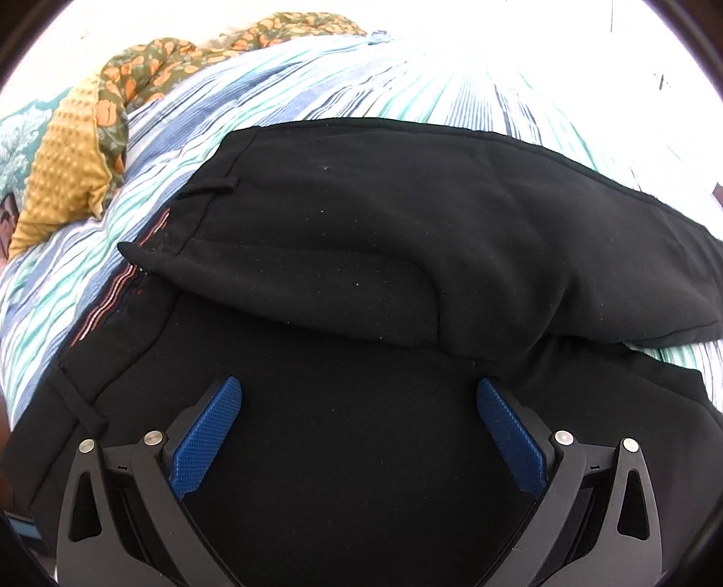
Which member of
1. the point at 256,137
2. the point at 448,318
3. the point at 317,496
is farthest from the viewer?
the point at 256,137

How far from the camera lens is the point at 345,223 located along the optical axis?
111 mm

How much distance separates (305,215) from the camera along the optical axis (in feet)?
0.39

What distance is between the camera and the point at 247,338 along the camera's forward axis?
4.06 inches

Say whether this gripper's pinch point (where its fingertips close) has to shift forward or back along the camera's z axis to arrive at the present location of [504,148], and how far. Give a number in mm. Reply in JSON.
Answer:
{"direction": "forward", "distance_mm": 61}

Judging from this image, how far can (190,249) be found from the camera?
11.8 cm

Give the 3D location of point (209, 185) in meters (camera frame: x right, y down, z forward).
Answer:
(-0.098, -0.075, 0.155)

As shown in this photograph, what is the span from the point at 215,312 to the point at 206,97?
16.27 inches

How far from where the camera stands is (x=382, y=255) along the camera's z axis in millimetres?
106

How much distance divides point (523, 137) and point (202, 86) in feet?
1.53

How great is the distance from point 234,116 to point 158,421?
356 millimetres

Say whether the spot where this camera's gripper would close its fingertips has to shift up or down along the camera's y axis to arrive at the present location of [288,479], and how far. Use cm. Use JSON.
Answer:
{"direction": "down", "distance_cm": 2.6}

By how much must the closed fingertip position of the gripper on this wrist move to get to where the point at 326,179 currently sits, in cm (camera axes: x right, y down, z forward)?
(-1.5, -9.5, 0.1)

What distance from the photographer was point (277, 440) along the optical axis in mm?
85

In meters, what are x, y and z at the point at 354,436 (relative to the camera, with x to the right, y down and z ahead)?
(-0.001, 0.046, 0.086)

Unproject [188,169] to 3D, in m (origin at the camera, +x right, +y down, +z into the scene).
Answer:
(-0.164, -0.126, 0.213)

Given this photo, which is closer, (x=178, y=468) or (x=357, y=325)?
(x=178, y=468)

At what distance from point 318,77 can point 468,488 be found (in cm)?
50.6

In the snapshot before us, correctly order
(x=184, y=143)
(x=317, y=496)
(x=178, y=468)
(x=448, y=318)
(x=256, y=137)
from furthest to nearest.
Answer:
(x=184, y=143) > (x=256, y=137) > (x=448, y=318) > (x=317, y=496) > (x=178, y=468)

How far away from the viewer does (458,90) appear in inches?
11.82

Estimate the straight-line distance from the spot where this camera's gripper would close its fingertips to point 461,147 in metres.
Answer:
0.19

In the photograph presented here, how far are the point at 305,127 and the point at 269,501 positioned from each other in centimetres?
25.8

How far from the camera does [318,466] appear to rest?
8.1 cm

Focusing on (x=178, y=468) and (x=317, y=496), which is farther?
(x=317, y=496)

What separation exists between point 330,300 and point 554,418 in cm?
10.0

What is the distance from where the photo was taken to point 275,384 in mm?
95

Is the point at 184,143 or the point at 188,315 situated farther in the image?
the point at 184,143
